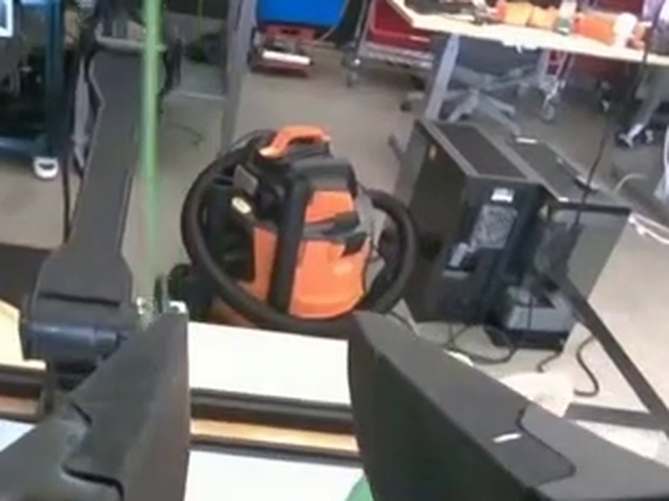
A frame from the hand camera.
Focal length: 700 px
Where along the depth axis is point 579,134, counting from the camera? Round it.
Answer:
~4.0 metres
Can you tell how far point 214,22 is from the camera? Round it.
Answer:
~3.0 metres
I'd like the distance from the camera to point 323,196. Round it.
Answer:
~1.8 metres
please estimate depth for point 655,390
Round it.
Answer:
~2.4 metres
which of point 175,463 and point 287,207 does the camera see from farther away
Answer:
point 287,207
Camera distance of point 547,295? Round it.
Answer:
~2.3 metres
